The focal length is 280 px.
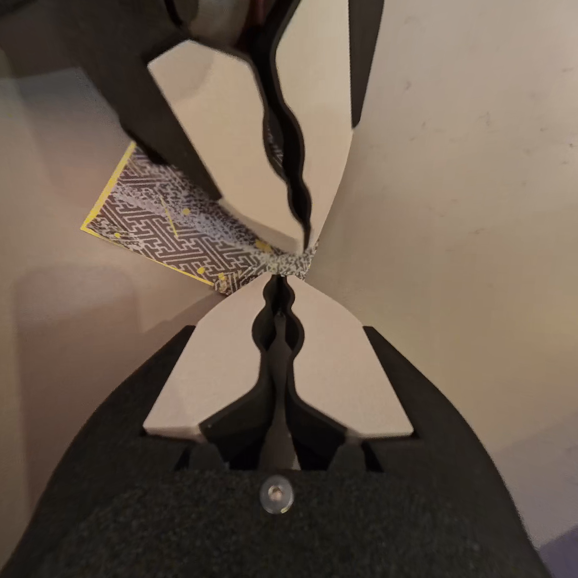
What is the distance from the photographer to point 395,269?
160 mm

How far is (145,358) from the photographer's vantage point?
12.8 cm

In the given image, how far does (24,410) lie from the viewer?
0.377ft

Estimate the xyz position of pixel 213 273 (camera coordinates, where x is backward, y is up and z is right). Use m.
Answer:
(-0.141, 0.007, -0.039)

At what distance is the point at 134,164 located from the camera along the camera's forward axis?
0.143m

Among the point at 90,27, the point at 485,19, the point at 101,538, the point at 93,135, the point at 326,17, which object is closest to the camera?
the point at 101,538

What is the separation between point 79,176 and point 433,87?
8.38 inches

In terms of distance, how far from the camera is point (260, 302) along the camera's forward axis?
0.104 m

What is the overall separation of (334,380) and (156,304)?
0.098 m

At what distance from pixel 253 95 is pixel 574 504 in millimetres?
257

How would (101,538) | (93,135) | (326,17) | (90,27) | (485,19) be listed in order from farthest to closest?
(485,19), (93,135), (326,17), (90,27), (101,538)

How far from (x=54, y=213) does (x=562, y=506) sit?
309 millimetres

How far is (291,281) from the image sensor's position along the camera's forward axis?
11.9 centimetres

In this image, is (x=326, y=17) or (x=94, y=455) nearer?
(x=94, y=455)

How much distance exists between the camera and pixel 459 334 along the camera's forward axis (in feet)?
0.525

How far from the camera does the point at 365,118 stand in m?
0.173

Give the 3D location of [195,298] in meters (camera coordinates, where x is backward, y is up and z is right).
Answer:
(-0.137, -0.005, -0.047)

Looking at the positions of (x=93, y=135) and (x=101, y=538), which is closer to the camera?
(x=101, y=538)

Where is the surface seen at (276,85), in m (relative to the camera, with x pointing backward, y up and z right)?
(-0.090, 0.063, -0.004)

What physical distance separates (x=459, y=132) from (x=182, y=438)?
0.223 metres

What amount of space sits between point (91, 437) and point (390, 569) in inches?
2.45

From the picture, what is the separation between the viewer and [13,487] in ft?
0.358

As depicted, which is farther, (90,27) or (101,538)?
(90,27)
